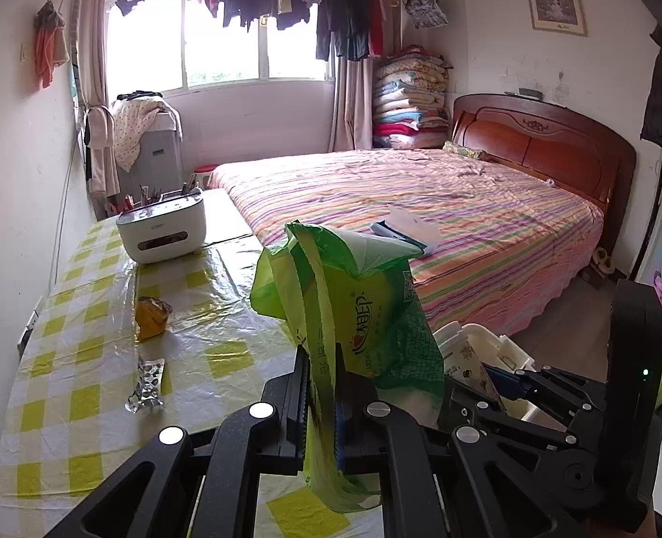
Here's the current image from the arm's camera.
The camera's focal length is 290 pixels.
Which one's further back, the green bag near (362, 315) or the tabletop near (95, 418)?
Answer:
the tabletop
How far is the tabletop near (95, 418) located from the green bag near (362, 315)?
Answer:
about 0.360 metres
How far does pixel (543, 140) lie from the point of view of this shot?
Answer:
about 1.567 metres
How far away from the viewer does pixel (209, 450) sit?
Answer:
about 0.061 metres
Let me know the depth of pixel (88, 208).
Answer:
about 1.177 metres
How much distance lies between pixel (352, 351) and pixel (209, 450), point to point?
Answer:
about 0.082 metres
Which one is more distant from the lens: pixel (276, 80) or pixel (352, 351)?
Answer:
pixel (276, 80)
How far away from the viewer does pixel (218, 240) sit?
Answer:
about 0.650 metres
